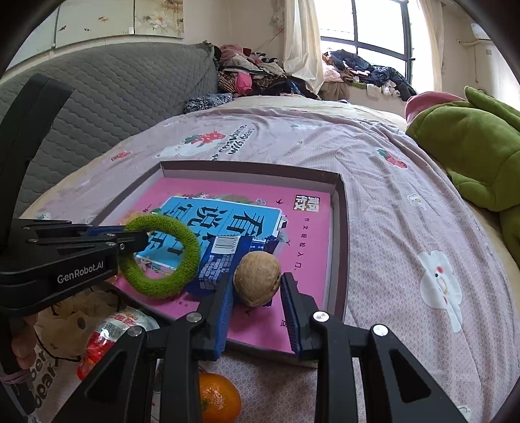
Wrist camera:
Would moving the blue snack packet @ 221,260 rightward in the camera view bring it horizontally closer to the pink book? yes
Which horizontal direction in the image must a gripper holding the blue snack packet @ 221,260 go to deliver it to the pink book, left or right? right
